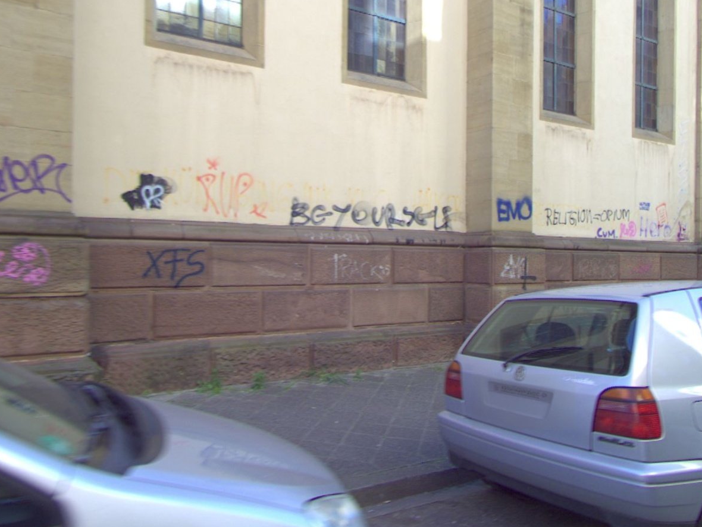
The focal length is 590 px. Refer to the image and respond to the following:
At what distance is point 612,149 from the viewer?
10.3m

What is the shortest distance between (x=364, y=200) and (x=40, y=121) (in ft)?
12.4

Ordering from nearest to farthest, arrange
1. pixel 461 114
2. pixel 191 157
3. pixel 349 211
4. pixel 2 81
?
pixel 2 81, pixel 191 157, pixel 349 211, pixel 461 114

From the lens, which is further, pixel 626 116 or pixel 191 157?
pixel 626 116

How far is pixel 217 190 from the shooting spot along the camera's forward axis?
6.39 meters

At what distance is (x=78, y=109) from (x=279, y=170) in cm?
221

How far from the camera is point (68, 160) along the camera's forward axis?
5.58 metres

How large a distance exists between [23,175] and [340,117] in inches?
146

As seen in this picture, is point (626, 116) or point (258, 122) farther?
point (626, 116)

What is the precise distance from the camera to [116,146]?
229 inches

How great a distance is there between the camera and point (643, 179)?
1077 centimetres

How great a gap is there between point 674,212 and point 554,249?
147 inches

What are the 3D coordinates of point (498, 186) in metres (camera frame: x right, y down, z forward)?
(2.01, -1.02, 8.05)

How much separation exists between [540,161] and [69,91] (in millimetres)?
6771

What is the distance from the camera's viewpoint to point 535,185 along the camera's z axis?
919 cm

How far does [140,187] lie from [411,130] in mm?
3658

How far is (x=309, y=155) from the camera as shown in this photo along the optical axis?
7014 millimetres

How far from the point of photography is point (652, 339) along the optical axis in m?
2.98

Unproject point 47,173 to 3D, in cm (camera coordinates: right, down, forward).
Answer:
(-267, -76, 505)

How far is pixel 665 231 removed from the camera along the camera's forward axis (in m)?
11.2

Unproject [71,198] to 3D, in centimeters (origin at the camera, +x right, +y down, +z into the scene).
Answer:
(-272, -61, 558)

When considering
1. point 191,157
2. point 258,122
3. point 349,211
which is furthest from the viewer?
point 349,211

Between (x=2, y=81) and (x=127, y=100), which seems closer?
(x=2, y=81)
